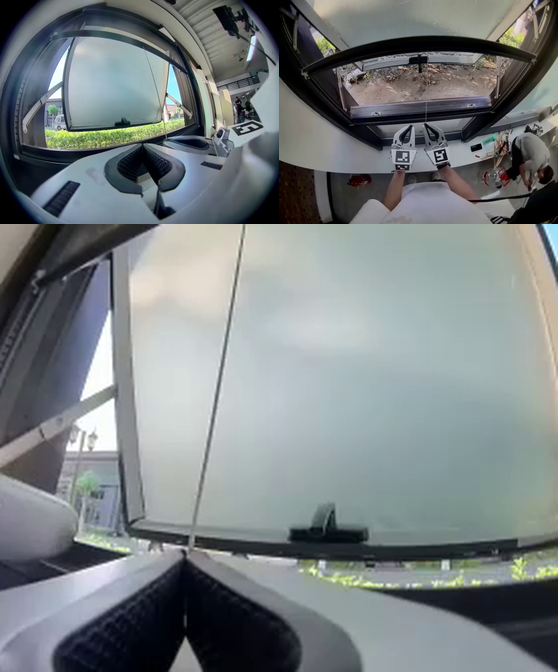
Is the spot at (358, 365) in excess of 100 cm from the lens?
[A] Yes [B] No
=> [B] No
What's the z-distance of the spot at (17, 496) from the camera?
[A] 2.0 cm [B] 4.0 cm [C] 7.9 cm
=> [C] 7.9 cm
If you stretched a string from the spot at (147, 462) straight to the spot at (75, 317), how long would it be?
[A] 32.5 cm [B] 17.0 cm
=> [A] 32.5 cm
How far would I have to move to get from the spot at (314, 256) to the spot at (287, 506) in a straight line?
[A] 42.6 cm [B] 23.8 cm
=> [A] 42.6 cm
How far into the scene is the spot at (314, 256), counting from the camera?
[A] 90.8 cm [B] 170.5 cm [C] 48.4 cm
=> [C] 48.4 cm
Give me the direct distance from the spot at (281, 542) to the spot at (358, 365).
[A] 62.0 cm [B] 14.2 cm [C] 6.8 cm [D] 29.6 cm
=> [D] 29.6 cm
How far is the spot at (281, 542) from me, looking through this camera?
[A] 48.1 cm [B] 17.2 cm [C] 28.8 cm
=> [A] 48.1 cm
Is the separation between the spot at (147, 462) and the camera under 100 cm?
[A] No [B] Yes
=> [B] Yes
